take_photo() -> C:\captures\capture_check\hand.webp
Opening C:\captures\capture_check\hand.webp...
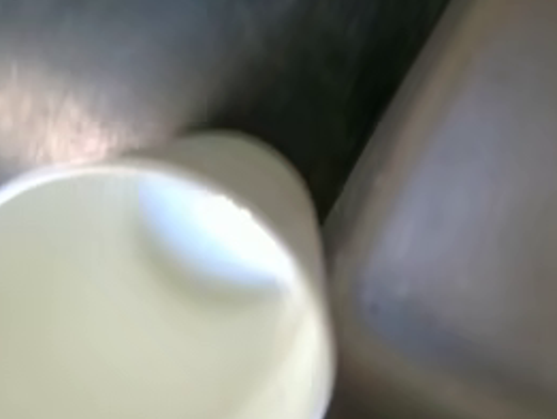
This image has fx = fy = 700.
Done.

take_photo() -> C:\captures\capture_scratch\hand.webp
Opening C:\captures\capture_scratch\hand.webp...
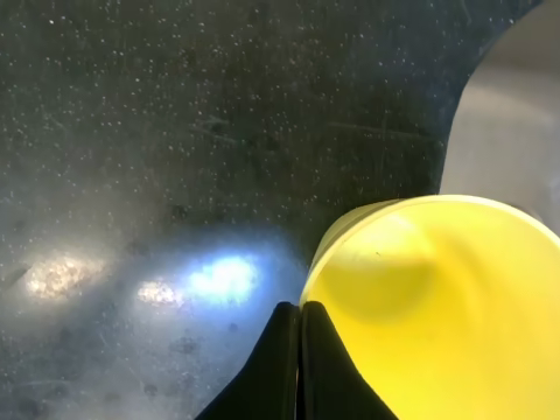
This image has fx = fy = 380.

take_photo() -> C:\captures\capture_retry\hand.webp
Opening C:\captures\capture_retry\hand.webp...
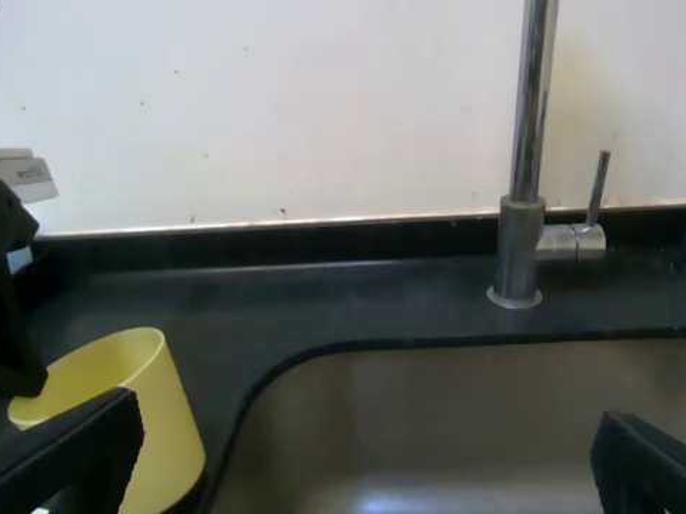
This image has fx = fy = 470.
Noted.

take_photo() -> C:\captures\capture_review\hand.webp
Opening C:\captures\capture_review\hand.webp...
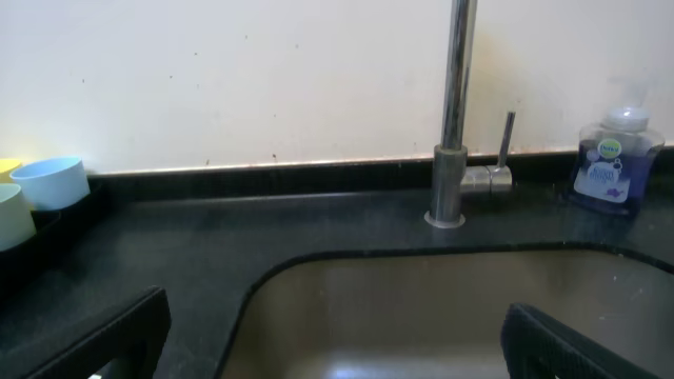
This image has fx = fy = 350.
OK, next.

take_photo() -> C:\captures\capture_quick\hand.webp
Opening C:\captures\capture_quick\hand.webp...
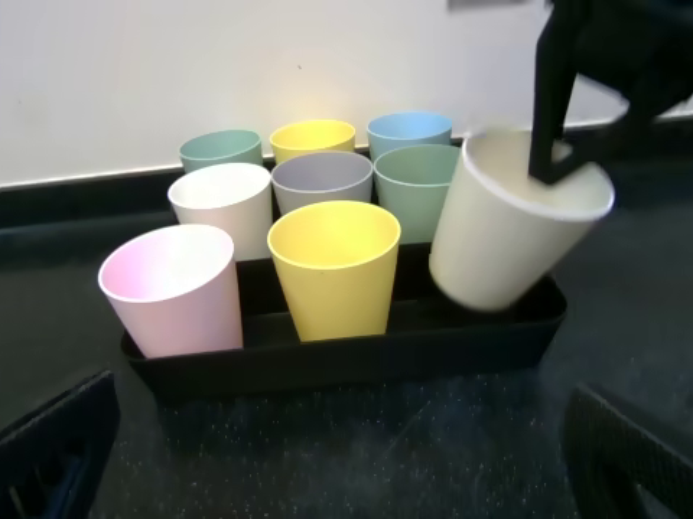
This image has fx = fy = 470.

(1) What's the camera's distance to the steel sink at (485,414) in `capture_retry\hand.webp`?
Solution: Roughly 28.9 cm.
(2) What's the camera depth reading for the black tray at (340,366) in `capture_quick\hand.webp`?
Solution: About 29.4 cm.
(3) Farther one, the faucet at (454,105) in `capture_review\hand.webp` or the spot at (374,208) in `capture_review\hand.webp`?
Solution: The spot at (374,208) in `capture_review\hand.webp`, it's more distant.
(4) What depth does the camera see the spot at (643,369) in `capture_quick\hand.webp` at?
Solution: About 29.7 cm from the camera.
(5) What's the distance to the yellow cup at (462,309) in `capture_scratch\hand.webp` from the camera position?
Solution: 15.3 cm, roughly.
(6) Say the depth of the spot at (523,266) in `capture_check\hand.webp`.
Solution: 20.2 cm, roughly.
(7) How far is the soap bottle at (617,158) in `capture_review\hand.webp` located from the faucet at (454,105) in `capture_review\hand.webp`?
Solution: Around 17.9 cm.
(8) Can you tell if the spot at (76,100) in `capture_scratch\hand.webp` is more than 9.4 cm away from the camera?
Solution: yes
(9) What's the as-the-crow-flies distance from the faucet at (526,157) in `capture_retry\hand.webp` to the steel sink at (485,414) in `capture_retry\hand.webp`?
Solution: It comes to 19.5 cm.
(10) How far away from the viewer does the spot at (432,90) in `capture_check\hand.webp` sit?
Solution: 18.7 cm or so.
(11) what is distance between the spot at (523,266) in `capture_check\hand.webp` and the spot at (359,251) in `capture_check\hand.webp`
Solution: 4.9 cm or so.
